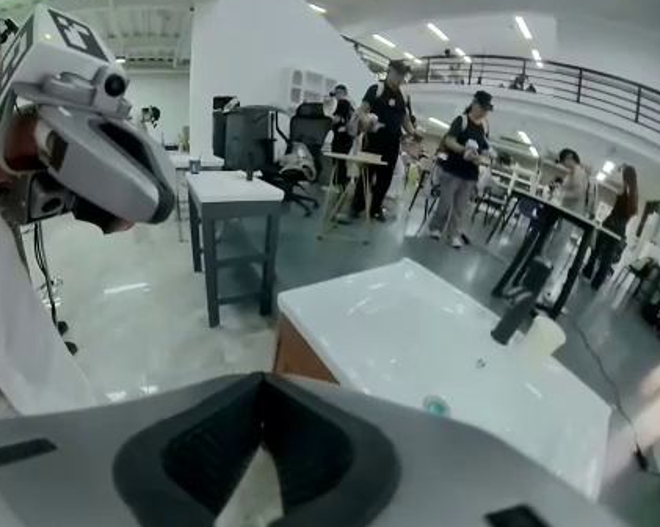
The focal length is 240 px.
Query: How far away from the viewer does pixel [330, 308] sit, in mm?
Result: 439 mm.
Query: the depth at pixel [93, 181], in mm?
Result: 82 mm.
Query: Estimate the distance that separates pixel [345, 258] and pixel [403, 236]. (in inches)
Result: 36.4 in.
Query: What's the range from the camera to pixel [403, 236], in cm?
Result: 244.9 cm.
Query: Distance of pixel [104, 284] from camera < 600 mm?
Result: No.
